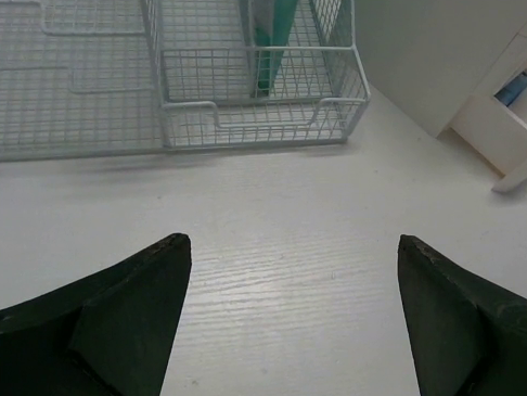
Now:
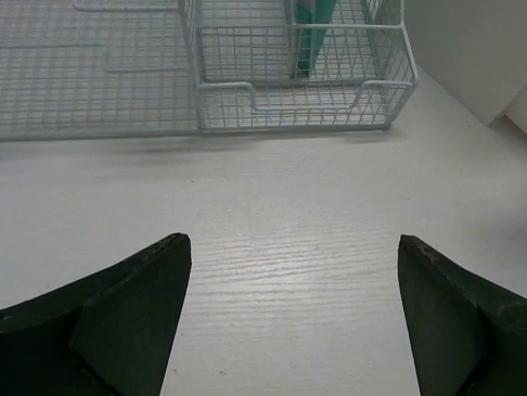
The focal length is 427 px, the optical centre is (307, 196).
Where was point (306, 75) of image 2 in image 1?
[266, 94]
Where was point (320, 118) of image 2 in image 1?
[280, 134]
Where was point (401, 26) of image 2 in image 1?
[353, 48]
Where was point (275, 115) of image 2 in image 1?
[238, 132]
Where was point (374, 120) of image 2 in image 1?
[331, 135]
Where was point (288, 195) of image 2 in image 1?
[253, 208]
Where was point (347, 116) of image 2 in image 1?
[306, 132]
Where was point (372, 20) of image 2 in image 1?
[326, 42]
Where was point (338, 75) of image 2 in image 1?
[296, 93]
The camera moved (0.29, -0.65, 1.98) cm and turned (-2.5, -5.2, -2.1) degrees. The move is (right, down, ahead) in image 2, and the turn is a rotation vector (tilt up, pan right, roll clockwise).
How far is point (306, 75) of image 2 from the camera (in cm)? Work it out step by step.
In image 1: (266, 94)
Lens distortion: small
Without the rotation = (266, 94) rotated by (2.5, 5.2, 2.1) degrees = (309, 74)
Shift in x = 309 - 306 = 3 px, too small to triangulate
Estimated depth: about 43.3 cm
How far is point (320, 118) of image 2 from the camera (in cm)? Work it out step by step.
In image 1: (280, 134)
Lens distortion: small
Without the rotation = (280, 134) rotated by (2.5, 5.2, 2.1) degrees = (321, 115)
Shift in y = 115 - 118 = -3 px, too small to triangulate
Estimated depth: about 41.4 cm
